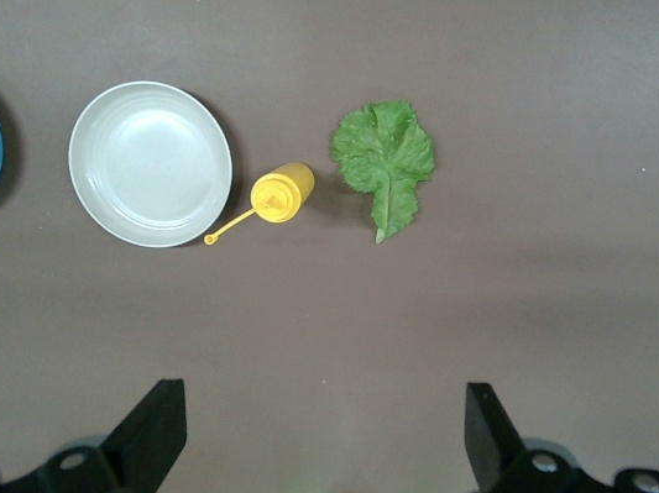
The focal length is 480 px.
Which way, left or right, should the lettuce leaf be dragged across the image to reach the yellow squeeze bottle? left
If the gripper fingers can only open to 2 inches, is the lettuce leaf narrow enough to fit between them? no
